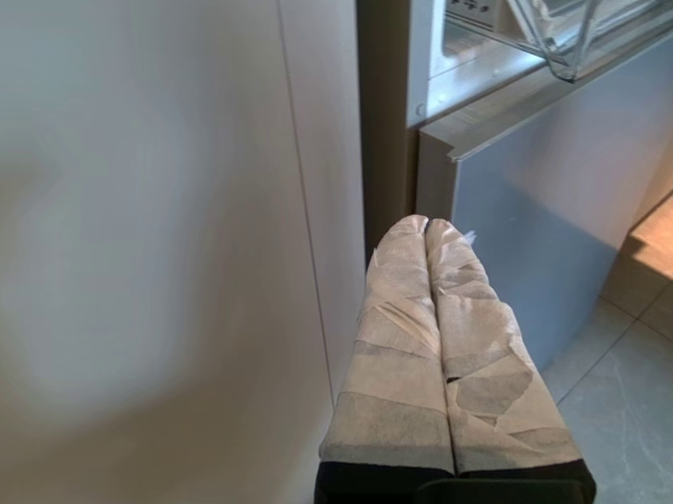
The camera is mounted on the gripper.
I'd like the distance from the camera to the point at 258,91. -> 36.1 centimeters
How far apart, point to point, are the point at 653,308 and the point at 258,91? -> 127.0 centimeters
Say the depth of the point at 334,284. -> 55.0 centimeters
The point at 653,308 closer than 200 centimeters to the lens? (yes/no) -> yes
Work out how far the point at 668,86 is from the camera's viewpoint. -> 69.2 centimeters
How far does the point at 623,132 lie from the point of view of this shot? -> 66.1 centimeters
